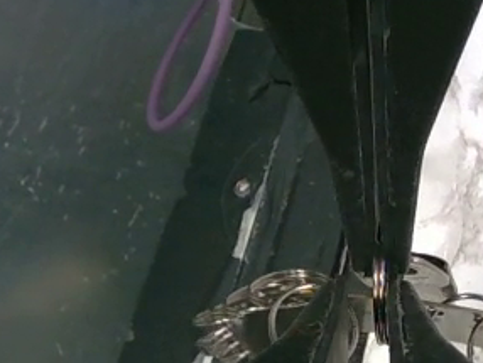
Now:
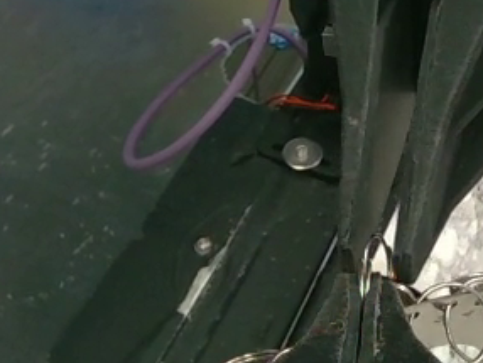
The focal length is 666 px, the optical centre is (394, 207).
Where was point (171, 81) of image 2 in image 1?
[176, 32]
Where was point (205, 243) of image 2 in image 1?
[243, 185]
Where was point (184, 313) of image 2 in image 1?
[240, 256]
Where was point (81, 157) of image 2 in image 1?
[113, 132]
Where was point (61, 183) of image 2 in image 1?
[102, 161]
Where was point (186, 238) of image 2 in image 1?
[225, 185]
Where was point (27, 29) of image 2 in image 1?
[34, 20]
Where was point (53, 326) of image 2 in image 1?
[129, 297]
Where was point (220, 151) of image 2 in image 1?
[237, 89]
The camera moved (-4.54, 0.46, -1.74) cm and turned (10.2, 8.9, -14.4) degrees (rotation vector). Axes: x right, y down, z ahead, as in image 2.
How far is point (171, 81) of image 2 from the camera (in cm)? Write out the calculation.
Same point in image 1: (176, 32)
Lens distortion: small
Corrected for the turn = (176, 32) rotated by (-10.2, -8.9, 14.4) degrees = (104, 85)
Parallax in x = 104 - 171 = -67 px
Pixels from centre = 104 - 394 = -290 px
Depth = (focal length · move right - pixels from centre · move ahead) / parallax = (666 · (-4.54) - (-290) · (-1.74)) / (-67) = (-3023.64 - 504.6) / (-67) = -3528.24 / (-67) = 52.7 cm
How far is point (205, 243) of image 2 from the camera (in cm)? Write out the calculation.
Same point in image 1: (243, 185)
Lens distortion: small
Corrected for the turn = (243, 185) rotated by (-10.2, -8.9, 14.4) degrees = (125, 252)
Parallax in x = 125 - 205 = -80 px
Pixels from centre = 125 - 394 = -269 px
Depth = (focal length · move right - pixels from centre · move ahead) / parallax = (666 · (-4.54) - (-269) · (-1.74)) / (-80) = (-3023.64 - 468.06) / (-80) = -3491.7 / (-80) = 43.6 cm
